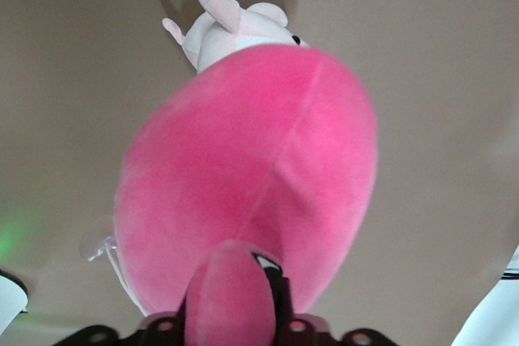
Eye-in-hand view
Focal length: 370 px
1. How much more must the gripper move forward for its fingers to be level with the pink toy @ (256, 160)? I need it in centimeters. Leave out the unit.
1.4
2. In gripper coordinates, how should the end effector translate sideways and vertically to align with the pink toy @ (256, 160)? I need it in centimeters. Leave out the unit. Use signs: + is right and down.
[0.7, -6.7]
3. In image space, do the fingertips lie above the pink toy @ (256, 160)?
no
